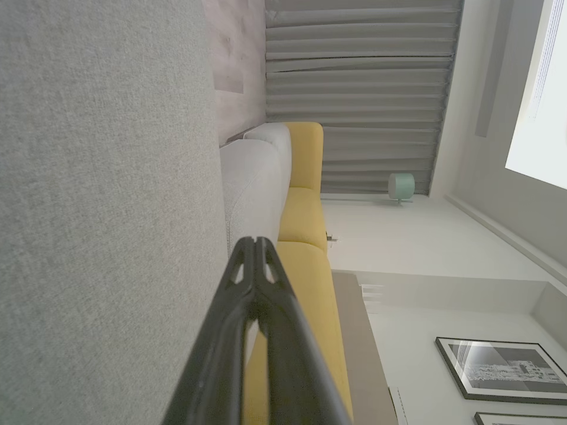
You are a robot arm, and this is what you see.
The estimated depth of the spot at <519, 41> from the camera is 9.1 feet.
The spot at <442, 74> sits 11.1 feet from the camera.
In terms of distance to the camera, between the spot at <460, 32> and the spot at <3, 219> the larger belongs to the spot at <460, 32>.
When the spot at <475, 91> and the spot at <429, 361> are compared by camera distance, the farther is the spot at <475, 91>.
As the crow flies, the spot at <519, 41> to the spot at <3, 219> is 12.5 feet.
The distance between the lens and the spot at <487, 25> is 10.3 feet.
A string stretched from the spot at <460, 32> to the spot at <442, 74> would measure 1.3 feet.
